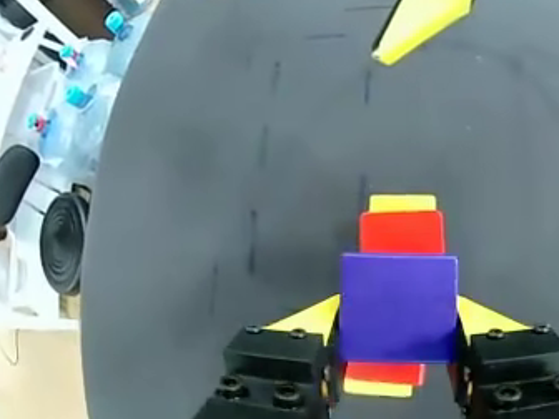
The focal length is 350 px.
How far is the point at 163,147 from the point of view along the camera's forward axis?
1.077ft

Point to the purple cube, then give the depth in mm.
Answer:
(396, 306), 87 mm

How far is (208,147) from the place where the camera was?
1.007 ft

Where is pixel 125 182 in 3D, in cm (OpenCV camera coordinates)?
(-16.2, -2.2, 33.9)

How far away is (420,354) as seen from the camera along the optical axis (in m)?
0.082

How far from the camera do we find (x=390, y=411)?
211 millimetres

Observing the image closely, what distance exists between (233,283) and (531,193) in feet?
0.768

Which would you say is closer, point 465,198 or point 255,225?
point 465,198

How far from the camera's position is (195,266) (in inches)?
11.34

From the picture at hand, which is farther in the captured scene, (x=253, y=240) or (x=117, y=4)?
(x=117, y=4)

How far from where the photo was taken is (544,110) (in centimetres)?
20.4

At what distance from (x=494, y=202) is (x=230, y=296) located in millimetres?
211

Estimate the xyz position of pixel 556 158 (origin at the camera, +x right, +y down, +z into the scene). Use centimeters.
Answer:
(20.0, -3.4, 19.5)

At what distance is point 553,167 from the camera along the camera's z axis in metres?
0.196

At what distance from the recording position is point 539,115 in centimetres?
20.5

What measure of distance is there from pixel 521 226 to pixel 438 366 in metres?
0.115

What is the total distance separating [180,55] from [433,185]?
29.6cm

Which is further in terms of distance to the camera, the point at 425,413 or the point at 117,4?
the point at 117,4
